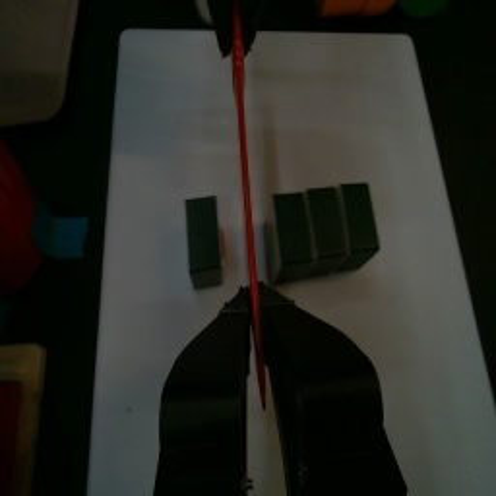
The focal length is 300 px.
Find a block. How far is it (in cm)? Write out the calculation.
Location: (204, 239)
Opposite edges: (189, 243), (219, 241)
Span in the image = √((219 - 189)² + (243 - 241)²) = 30 px
Real span ≈ 1.8 cm
Depth = focal length × real span / span in the image = 300 × 1.8 / 30 = 18.0 cm
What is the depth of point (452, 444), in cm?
19.2
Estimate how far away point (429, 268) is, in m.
0.220
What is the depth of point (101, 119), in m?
0.232
